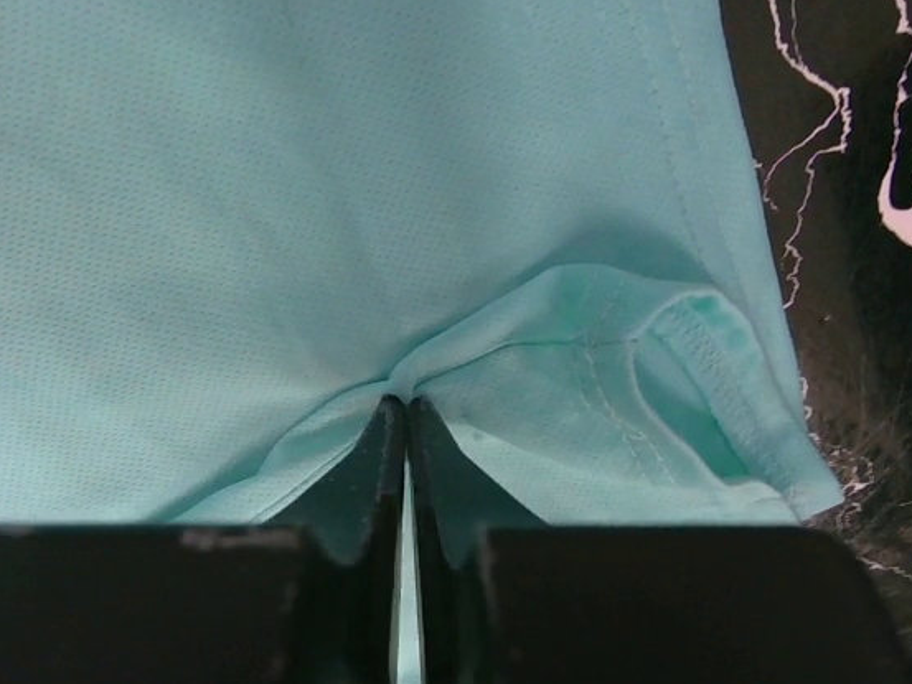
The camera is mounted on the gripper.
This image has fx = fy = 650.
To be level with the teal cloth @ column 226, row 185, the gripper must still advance 2 centimeters.
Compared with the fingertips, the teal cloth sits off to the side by 3 centimeters to the left.
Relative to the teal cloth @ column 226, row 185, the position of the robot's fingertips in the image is lower.
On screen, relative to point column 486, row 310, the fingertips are lower.
